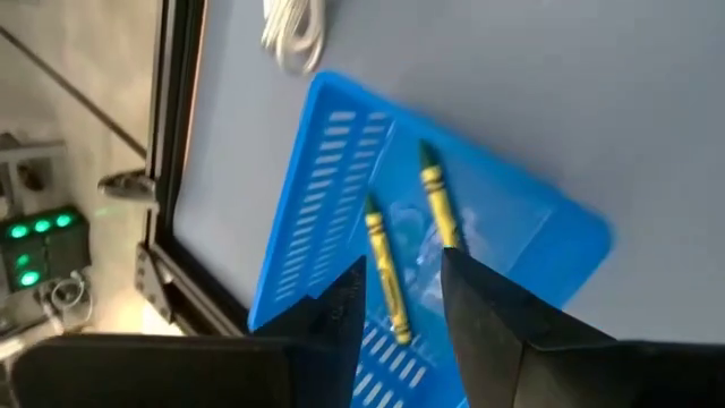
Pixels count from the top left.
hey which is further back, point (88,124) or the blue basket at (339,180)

Point (88,124) is more distant.

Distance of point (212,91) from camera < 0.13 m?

no

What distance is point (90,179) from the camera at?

It's about 2.295 m away.

